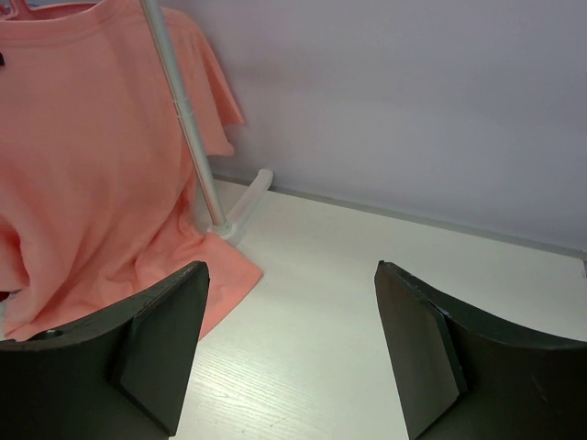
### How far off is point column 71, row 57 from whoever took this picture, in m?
Approximately 0.456 metres.

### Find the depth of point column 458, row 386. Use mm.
Approximately 75 millimetres.

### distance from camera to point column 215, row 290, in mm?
Approximately 593 millimetres.

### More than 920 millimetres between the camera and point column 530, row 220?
No.

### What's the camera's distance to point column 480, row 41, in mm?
Approximately 473 millimetres.

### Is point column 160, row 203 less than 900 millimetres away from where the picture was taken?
Yes.

